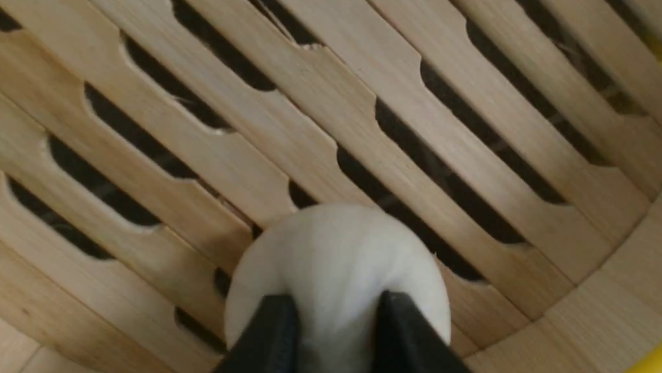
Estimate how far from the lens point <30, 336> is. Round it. 14cm
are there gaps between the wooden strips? yes, there are dark gaps between the strips.
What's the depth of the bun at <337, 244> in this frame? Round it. 11cm
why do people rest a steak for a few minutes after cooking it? resting helps the meat hold on to its juices when it's cut.
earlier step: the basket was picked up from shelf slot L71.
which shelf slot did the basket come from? it came from shelf slot L71.
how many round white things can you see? there's just one round white thing.
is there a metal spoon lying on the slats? no, there's no spoon on the slats.
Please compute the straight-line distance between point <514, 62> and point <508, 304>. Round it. 6cm
